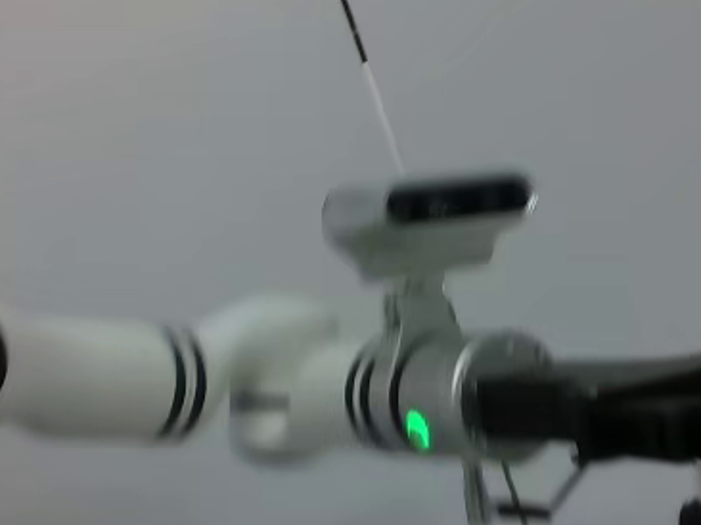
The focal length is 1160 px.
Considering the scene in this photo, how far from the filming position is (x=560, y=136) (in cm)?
77.0

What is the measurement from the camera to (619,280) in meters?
0.778

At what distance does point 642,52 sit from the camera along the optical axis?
2.501ft

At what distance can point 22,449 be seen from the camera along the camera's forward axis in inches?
31.50

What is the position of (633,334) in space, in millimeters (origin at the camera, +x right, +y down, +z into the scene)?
(192, 49, 781)

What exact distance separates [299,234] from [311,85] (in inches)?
3.91

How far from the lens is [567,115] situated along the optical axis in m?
0.768

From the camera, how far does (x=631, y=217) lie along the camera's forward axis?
773mm

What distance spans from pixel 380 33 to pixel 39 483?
15.07 inches

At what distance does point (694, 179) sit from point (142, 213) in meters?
0.369

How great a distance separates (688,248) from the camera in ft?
2.538

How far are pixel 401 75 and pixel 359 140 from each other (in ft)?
0.167

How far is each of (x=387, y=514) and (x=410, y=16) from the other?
33.8cm

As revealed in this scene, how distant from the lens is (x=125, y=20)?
773 millimetres

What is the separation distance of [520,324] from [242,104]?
23.8cm

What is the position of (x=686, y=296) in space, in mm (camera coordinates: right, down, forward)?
(227, 23, 777)

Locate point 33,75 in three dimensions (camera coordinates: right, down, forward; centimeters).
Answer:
(-20.7, -12.2, 77.8)

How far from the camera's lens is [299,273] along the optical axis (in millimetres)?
784
